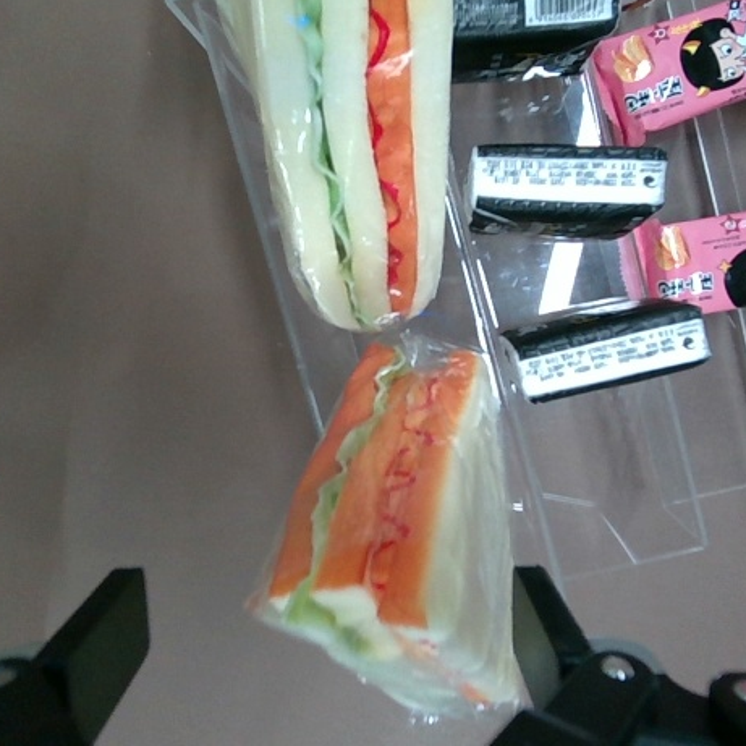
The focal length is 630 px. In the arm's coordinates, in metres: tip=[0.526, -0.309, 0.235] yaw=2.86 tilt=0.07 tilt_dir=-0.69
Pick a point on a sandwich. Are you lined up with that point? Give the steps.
Sandwich: at (390, 575)
Spot straight below the gripper: (335, 572)
Error right in the picture ≈ 0.014 m
Error up in the picture ≈ 0.002 m
Picture right, in the arm's axes = (cos(yaw), sin(yaw)) = (cos(2.86), sin(2.86)) = (-0.961, 0.278)
Picture up, in the arm's axes = (-sin(yaw), cos(yaw)) = (-0.278, -0.961)
Move = error right × picture right + error up × picture up = 0.014 × (-0.961, 0.278) + 0.002 × (-0.278, -0.961) = (-0.014, 0.002) m
Target = tip + move = (0.526, -0.309) + (-0.014, 0.002) = (0.512, -0.307) m
Length of the move = √((-0.014)² + 0.002²) = 0.014 m
Lined up (within 0.02 m)? 0.014 < 0.02, so yes
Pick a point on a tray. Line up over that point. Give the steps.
Tray: at (614, 470)
Spot straight below the gripper: (335, 572)
Error right in the picture ≈ 0.142 m
Error up in the picture ≈ -0.044 m (as if seen from straight overhead; perspective puts the point's pixel above the landing spot)
Picture right, in the arm's axes = (cos(yaw), sin(yaw)) = (cos(2.86), sin(2.86)) = (-0.961, 0.278)
Picture up, in the arm's axes = (-sin(yaw), cos(yaw)) = (-0.278, -0.961)
Move = error right × picture right + error up × picture up = 0.142 × (-0.961, 0.278) + (-0.044) × (-0.278, -0.961) = (-0.124, 0.082) m
Target = tip + move = (0.526, -0.309) + (-0.124, 0.082) = (0.402, -0.227) m
Length of the move = √((-0.124)² + 0.082²) = 0.149 m
Lined up to begin with (within 0.02 m)? 0.149 ≥ 0.02, so no
